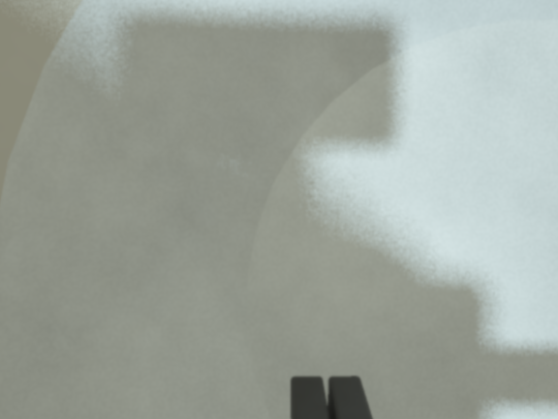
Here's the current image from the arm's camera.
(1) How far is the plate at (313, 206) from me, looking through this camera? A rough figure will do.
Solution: roughly 11 centimetres
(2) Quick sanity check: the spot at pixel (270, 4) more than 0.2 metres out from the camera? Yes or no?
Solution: no
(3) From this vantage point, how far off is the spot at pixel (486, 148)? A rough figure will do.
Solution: roughly 10 centimetres
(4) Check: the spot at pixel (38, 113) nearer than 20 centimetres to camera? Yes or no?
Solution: yes
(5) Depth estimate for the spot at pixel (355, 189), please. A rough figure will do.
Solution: roughly 11 centimetres
